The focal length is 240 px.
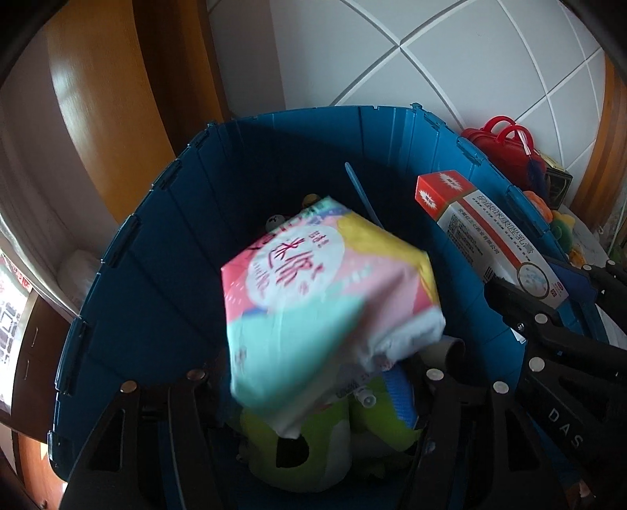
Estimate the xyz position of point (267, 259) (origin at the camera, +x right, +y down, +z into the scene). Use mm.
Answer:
(-19, -2, 97)

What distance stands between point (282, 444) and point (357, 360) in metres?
0.122

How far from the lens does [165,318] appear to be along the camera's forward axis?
22.1 cm

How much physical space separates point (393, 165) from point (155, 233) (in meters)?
0.462

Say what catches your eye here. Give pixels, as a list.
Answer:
- window [12, 314]

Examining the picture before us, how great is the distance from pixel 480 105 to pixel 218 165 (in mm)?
733

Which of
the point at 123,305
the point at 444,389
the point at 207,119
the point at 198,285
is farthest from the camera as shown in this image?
the point at 207,119

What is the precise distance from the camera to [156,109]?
0.341m

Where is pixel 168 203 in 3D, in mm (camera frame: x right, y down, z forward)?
(-174, -74, 245)

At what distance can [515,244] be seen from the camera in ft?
0.357

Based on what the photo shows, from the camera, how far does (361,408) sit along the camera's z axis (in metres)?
0.166

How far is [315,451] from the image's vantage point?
0.135 m

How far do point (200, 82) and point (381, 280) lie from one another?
0.542m

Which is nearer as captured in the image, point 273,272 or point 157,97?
point 273,272

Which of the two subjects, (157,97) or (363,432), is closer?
(363,432)

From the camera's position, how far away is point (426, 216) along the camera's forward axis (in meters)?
0.374

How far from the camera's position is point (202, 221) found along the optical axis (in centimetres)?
31.9

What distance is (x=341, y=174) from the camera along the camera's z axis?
19.22 inches
